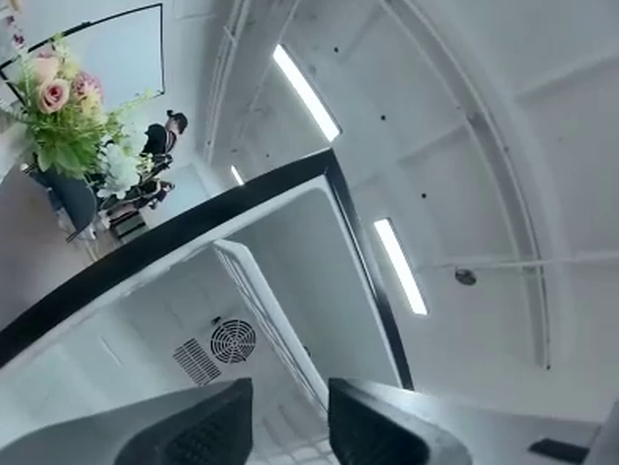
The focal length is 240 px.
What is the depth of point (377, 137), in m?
2.72
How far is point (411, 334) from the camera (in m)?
3.86
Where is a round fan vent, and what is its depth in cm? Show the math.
Position in the image: (235, 338)
Opposite edges: (211, 342), (254, 342)
Size in pixels = 254 - 211 = 43 px
Real size ≈ 7.5 cm
Distance = focal length × real size / size in pixels = 240 × 7.5 / 43 = 41.9 cm
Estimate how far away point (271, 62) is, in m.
2.86
